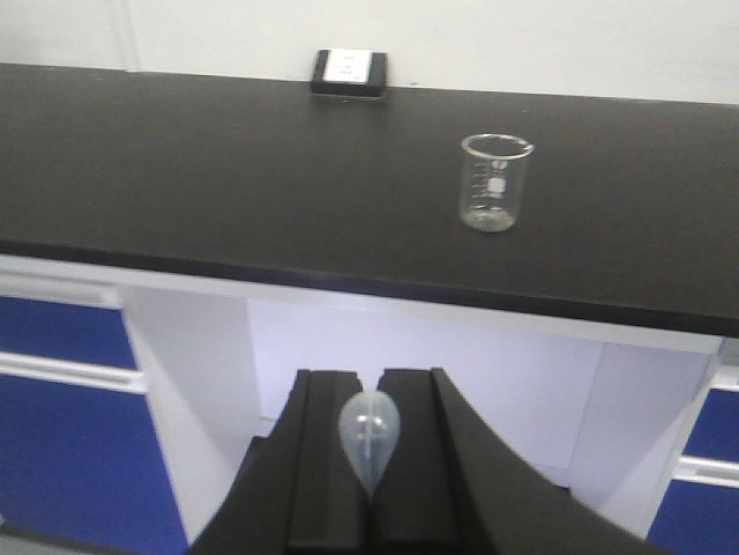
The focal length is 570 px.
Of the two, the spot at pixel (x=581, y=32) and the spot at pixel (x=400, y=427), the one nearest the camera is the spot at pixel (x=400, y=427).
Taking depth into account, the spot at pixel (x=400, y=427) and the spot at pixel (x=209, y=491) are 41.1 inches apart.
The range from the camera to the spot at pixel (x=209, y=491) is 40.3 inches.
